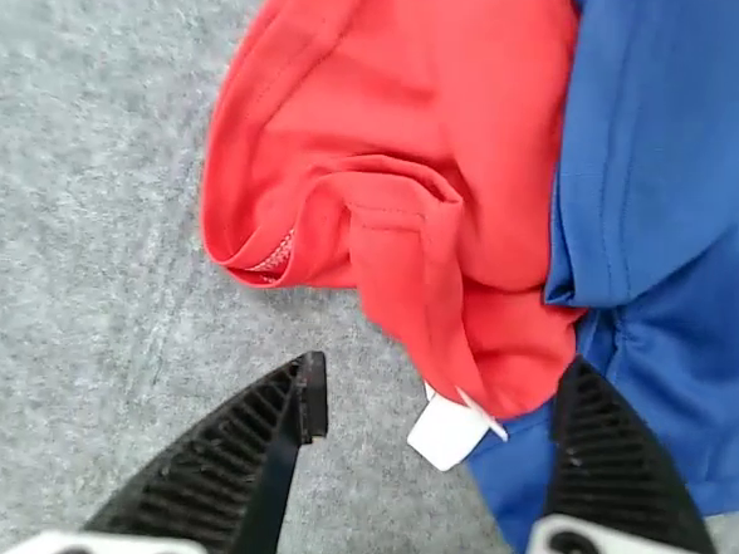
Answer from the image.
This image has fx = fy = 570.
I'd like to know the distance between the small white label at column 449, row 431 and the grey desk at column 74, row 170.
18.2 centimetres
Can you tell me whether the red shirt at column 387, row 146 or the small white label at column 449, row 431 is closer to the camera?
the red shirt
From the camera's point of view, how much farther is the spot at pixel column 430, row 503 than the grey desk at column 74, row 170?
3.5 centimetres
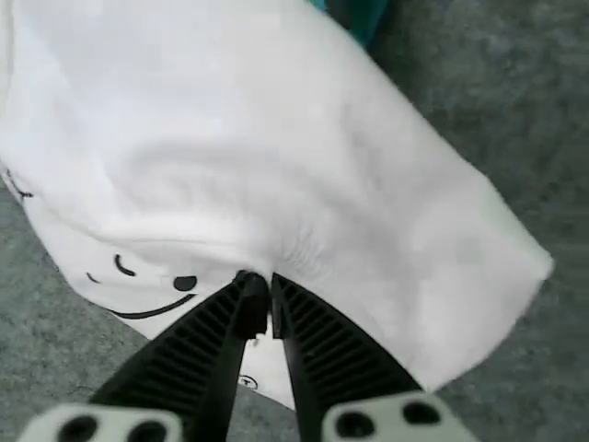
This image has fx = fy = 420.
I'd like to know the distance between the spot at pixel column 166, row 404 and the spot at pixel column 422, row 88.
15.4 centimetres
Can you tell me whether the spot at pixel column 482, row 377 or the spot at pixel column 219, row 331 is closer to the camera?
the spot at pixel column 219, row 331
From the camera's point of view, how much farther is the spot at pixel column 422, row 88 than the spot at pixel column 441, row 424?
10.3 centimetres
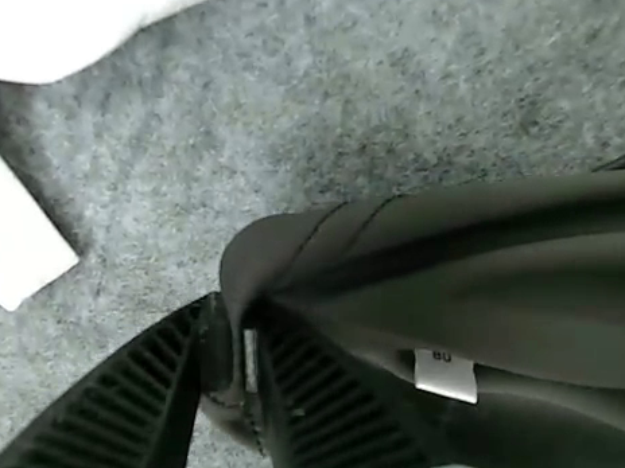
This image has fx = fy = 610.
I'd like to know the distance between the spot at pixel column 327, row 167 and the spot at pixel column 186, row 330.
5.2 centimetres
Can you tell me whether the spot at pixel column 113, row 465 or the spot at pixel column 4, row 238 is closer to the camera?
the spot at pixel column 113, row 465
From the camera's point of view, how much farther is the spot at pixel column 327, row 167 than the spot at pixel column 186, row 330?
2.6 centimetres
